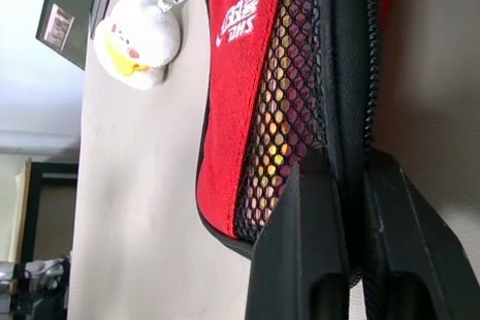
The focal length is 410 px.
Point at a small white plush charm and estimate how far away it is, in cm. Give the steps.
Position in the image: (137, 38)
Edge pixels: (111, 11), (178, 47)
Span in pixels = √((178 - 111)² + (47 - 11)²) = 76 px
Actual span ≈ 5.9 cm
Distance = focal length · actual span / span in pixels = 410 · 5.9 / 76 = 31.8 cm
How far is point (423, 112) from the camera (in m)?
0.112
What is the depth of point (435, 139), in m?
0.107
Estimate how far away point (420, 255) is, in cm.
6.5
